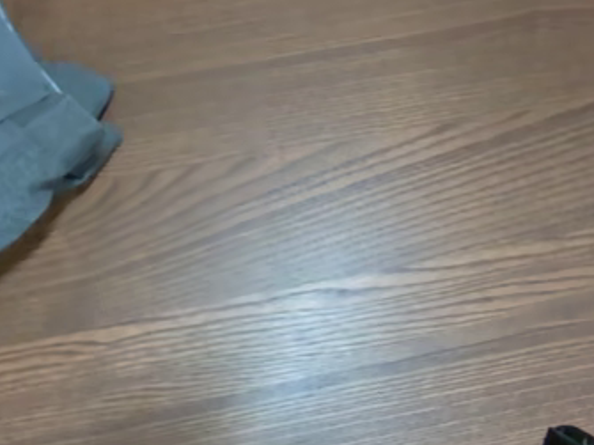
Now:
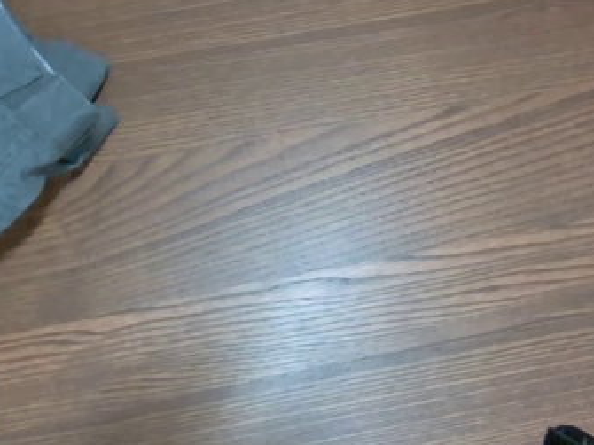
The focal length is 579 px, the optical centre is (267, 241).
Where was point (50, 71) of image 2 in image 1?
[58, 91]
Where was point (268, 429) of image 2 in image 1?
[268, 438]
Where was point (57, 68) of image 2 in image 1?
[64, 88]
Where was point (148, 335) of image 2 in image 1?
[150, 346]
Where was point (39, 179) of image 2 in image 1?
[47, 194]
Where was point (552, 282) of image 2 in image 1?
[545, 293]
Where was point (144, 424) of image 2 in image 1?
[147, 433]
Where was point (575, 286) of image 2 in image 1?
[568, 296]
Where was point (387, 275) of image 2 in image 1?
[384, 287]
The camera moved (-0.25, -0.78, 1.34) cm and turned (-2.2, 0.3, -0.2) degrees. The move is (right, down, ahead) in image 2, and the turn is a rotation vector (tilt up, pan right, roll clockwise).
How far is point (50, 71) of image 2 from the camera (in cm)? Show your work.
In image 1: (58, 91)
Lens distortion: small
Without the rotation = (58, 91) rotated by (2.2, -0.3, 0.2) degrees = (53, 66)
Disparity in y = 66 - 71 = -5 px, too small to triangulate
Estimated depth ≈ 40.7 cm
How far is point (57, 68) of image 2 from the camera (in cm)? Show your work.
In image 1: (64, 88)
Lens distortion: small
Without the rotation = (64, 88) rotated by (2.2, -0.3, 0.2) degrees = (59, 63)
Disparity in y = 63 - 68 = -5 px, too small to triangulate
Estimated depth ≈ 45.4 cm
